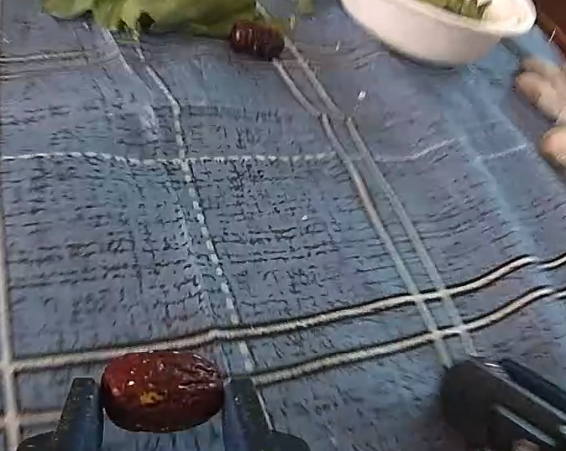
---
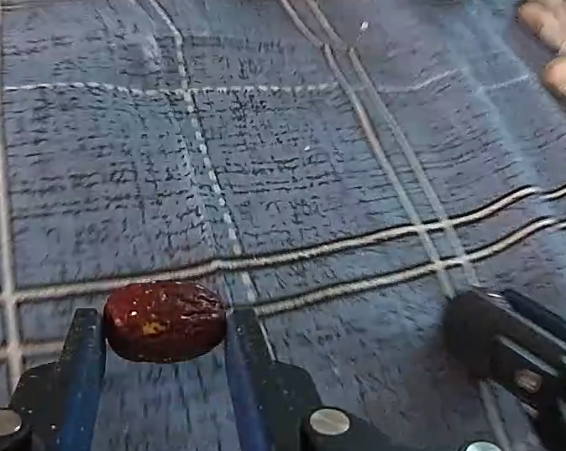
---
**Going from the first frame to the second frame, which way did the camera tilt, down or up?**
down

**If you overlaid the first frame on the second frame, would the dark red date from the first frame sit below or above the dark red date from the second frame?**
below

